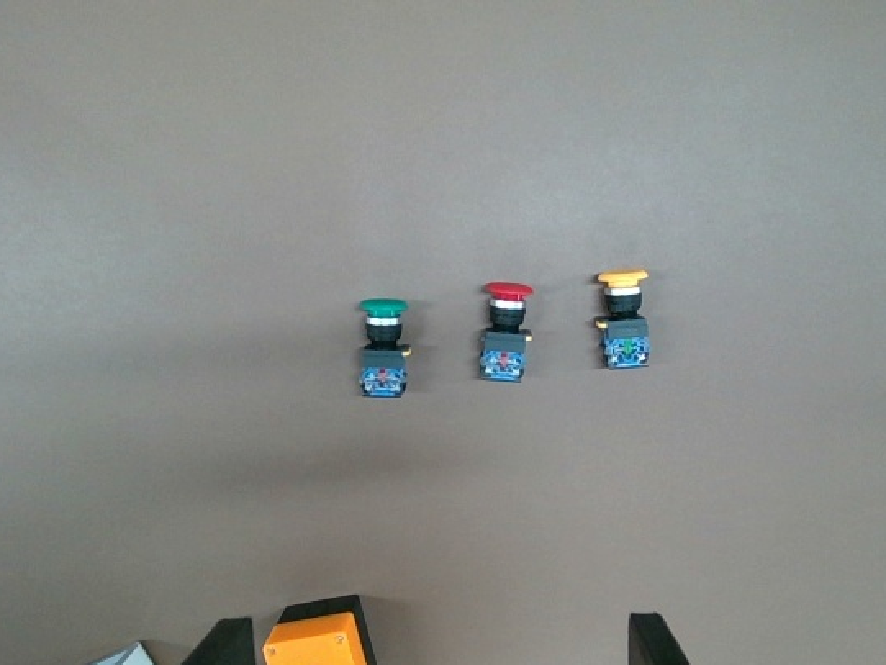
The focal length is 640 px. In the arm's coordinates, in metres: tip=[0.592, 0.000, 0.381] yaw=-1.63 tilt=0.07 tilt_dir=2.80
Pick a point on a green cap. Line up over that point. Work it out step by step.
Green cap: pixel (379, 307)
Going straight down, the gripper lands at: (475, 384)
Error right in the image: about -0.073 m
Error up in the image: about 0.067 m
Image right, in the arm's axes = (cos(yaw), sin(yaw)) = (cos(-1.63), sin(-1.63)) = (-0.059, -0.998)
Image up, in the arm's axes = (-sin(yaw), cos(yaw)) = (0.998, -0.059)
Move = error right * image right + error up * image up = -0.073 * (-0.059, -0.998) + 0.067 * (0.998, -0.059) = (0.071, 0.069) m
New position = tip + move = (0.592, 0.000) + (0.071, 0.069) = (0.663, 0.069) m
Length of the move = sqrt(0.071^2 + 0.069^2) = 0.099 m
Lined up before the move (within 0.02 m)? 0.099 >= 0.02, so no
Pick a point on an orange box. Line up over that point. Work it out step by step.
Orange box: pixel (318, 651)
Going straight down, the gripper lands at: (475, 384)
Error right in the image: about -0.130 m
Error up in the image: about -0.212 m
Image right, in the arm's axes = (cos(yaw), sin(yaw)) = (cos(-1.63), sin(-1.63)) = (-0.059, -0.998)
Image up, in the arm's axes = (-sin(yaw), cos(yaw)) = (0.998, -0.059)
Move = error right * image right + error up * image up = -0.130 * (-0.059, -0.998) + (-0.212) * (0.998, -0.059) = (-0.204, 0.142) m
New position = tip + move = (0.592, 0.000) + (-0.204, 0.142) = (0.388, 0.142) m
Length of the move = sqrt((-0.204)^2 + 0.142^2) = 0.249 m
Lined up before the move (within 0.02 m)? 0.249 >= 0.02, so no
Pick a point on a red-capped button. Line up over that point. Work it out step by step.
Red-capped button: pixel (503, 290)
Going straight down, the gripper lands at: (475, 384)
Error right in the image: about 0.024 m
Error up in the image: about 0.079 m
Image right, in the arm's axes = (cos(yaw), sin(yaw)) = (cos(-1.63), sin(-1.63)) = (-0.059, -0.998)
Image up, in the arm's axes = (-sin(yaw), cos(yaw)) = (0.998, -0.059)
Move = error right * image right + error up * image up = 0.024 * (-0.059, -0.998) + 0.079 * (0.998, -0.059) = (0.077, -0.029) m
New position = tip + move = (0.592, 0.000) + (0.077, -0.029) = (0.669, -0.029) m
Length of the move = sqrt(0.077^2 + (-0.029)^2) = 0.082 m
Lined up before the move (within 0.02 m)? 0.082 >= 0.02, so no
